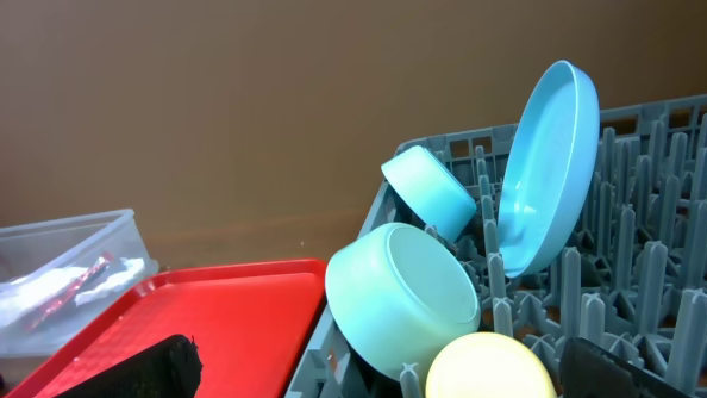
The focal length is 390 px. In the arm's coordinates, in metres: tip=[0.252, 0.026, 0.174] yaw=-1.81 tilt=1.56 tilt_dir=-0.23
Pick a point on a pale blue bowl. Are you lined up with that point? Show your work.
Pale blue bowl: pixel (551, 161)
Going straight down, the gripper lands: below the picture
Error right in the picture ≈ 0.154 m
Error up in the picture ≈ 0.290 m
Picture right, in the arm's axes = (cos(yaw), sin(yaw)) = (cos(-1.81), sin(-1.81)) = (-0.237, -0.972)
Picture up, in the arm's axes = (-sin(yaw), cos(yaw)) = (0.972, -0.237)
Move = error right · picture right + error up · picture up = 0.154 · (-0.237, -0.972) + 0.290 · (0.972, -0.237) = (0.245, -0.218) m
New position = tip + move = (0.252, 0.026) + (0.245, -0.218) = (0.497, -0.192) m
Distance to move = √(0.245² + (-0.218)²) = 0.328 m
Lined up (within 0.02 m)? 0.328 ≥ 0.02, so no
